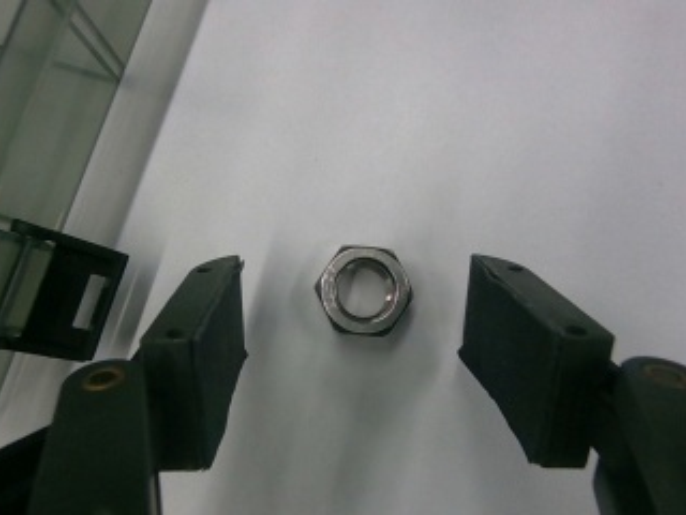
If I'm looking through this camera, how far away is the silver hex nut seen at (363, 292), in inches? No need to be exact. About 5 inches.
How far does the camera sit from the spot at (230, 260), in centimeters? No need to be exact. About 9 centimeters.
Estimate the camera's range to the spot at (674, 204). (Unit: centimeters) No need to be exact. About 13 centimeters.
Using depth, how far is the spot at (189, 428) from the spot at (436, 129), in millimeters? About 97 millimeters.
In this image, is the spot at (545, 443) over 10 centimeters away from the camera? No.
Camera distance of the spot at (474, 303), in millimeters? About 94 millimeters.
